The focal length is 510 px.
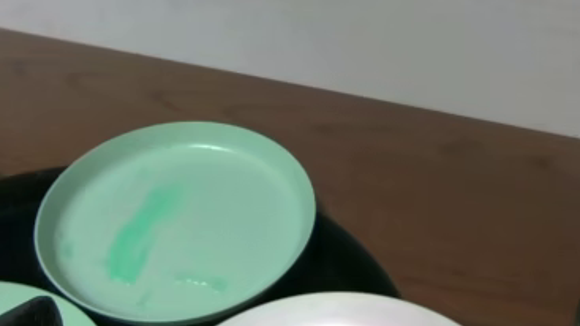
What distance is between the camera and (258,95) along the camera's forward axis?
0.584m

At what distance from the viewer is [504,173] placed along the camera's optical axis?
464mm

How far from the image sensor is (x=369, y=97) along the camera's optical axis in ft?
1.959

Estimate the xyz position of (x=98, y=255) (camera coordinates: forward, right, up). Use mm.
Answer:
(329, -121, -58)

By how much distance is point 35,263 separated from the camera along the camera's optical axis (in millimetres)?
332

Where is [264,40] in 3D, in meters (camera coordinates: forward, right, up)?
(0.609, -0.030, 0.146)

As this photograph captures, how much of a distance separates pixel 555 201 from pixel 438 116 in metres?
0.168

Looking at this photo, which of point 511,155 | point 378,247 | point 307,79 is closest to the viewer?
point 378,247

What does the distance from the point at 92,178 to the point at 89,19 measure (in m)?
0.382

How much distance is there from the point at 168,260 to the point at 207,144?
11.4cm

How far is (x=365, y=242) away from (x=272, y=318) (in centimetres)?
11.9

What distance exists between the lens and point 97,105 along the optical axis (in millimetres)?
541

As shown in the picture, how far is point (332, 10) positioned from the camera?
56.7 cm

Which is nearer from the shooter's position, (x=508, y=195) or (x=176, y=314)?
(x=176, y=314)

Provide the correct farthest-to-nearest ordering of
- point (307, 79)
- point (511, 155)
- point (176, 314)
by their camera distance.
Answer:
point (307, 79), point (511, 155), point (176, 314)

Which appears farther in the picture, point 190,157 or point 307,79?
point 307,79

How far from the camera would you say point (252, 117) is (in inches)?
21.11

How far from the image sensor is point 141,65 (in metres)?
0.638

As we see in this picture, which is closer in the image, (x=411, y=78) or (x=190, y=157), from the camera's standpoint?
(x=190, y=157)

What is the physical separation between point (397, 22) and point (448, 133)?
0.434 ft

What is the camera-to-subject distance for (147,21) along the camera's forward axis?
651mm

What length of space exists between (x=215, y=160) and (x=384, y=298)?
18.6cm

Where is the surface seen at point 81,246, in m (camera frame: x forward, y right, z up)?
(0.334, -0.134, -0.053)
